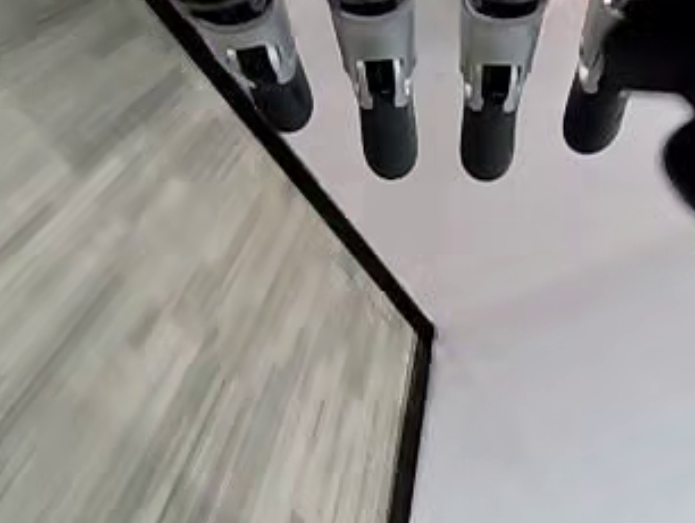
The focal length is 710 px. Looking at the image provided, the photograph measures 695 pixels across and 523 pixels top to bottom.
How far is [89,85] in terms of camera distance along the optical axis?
1096 millimetres

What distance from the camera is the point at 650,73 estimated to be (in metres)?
0.070

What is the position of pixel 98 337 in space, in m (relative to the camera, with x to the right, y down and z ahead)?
(-0.312, 0.097, 0.949)

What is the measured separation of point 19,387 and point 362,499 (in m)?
0.636

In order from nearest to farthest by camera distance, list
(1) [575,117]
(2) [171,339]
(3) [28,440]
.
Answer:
(1) [575,117]
(3) [28,440]
(2) [171,339]

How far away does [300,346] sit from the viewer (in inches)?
50.08

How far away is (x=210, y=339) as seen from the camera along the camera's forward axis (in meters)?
1.099

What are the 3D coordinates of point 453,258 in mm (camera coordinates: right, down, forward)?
(232, -6, 1562)

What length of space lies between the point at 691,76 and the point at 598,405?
122.4cm

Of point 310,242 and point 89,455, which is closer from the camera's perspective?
point 89,455

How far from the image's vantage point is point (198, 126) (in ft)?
4.159

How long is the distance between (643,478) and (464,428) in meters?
0.368

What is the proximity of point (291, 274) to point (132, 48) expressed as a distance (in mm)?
457

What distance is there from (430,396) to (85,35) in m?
0.892

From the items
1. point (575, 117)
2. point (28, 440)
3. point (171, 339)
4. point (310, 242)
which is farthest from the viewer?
point (310, 242)

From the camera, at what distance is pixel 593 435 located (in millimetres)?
1148

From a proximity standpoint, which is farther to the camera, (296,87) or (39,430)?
(39,430)

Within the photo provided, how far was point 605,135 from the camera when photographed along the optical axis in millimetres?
146

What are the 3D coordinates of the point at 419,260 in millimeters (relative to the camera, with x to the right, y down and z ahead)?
(158, -1, 1589)

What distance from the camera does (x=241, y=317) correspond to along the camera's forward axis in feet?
3.857

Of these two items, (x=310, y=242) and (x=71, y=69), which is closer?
(x=71, y=69)

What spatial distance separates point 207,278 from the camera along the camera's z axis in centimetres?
114.3

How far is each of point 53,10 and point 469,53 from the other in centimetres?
110.5
